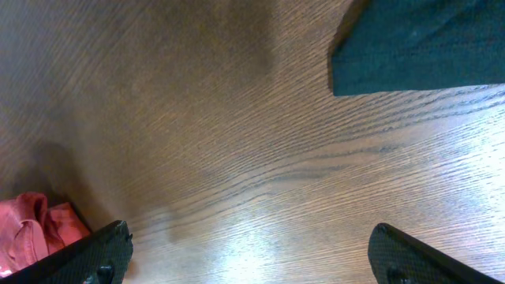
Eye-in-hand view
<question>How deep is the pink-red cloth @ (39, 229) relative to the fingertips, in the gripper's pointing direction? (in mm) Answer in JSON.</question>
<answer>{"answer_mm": 155}</answer>
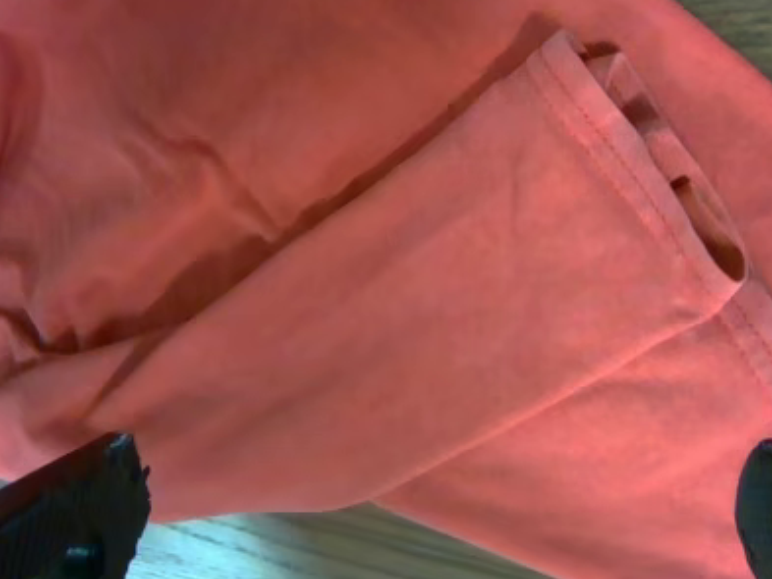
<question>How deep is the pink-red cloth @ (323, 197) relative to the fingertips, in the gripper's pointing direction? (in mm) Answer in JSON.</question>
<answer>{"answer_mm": 147}</answer>
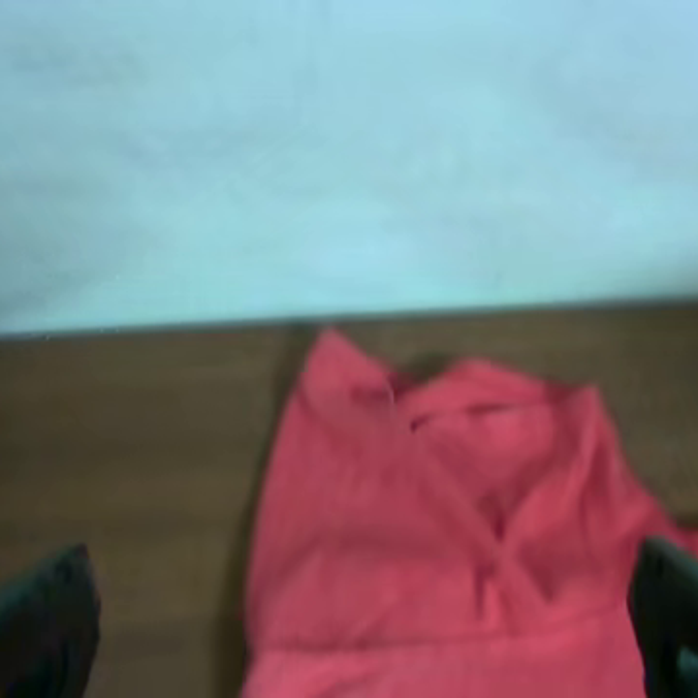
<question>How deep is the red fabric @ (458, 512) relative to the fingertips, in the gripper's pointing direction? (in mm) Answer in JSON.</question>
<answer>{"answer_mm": 185}</answer>
